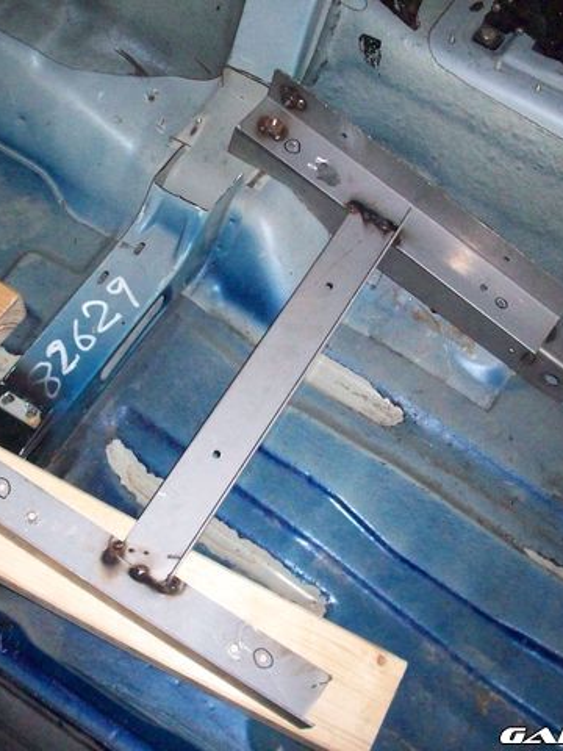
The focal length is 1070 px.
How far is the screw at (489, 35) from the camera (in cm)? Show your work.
Edges: (476, 29), (501, 45)
Physical size ≈ 3.2 cm
Apparent size = sqrt((501 - 476)^2 + (45 - 29)^2) = 30 px
Depth = focal length * physical size / apparent size = 1070 * 3.2 / 30 = 114.1 cm
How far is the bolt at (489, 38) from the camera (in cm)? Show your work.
Edges: (476, 29), (501, 45)
Physical size ≈ 3.2 cm
Apparent size = sqrt((501 - 476)^2 + (45 - 29)^2) = 30 px
Depth = focal length * physical size / apparent size = 1070 * 3.2 / 30 = 114.1 cm
